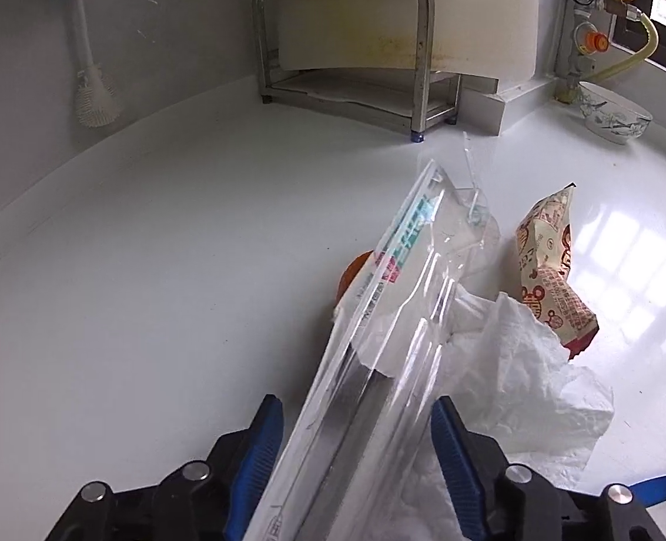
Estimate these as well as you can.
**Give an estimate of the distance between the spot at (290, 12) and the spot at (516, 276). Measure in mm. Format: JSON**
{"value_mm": 342}

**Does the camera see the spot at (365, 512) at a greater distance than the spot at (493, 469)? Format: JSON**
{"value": true}

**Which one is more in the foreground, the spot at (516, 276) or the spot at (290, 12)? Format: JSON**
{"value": "spot at (516, 276)"}

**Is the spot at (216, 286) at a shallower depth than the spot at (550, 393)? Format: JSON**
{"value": false}

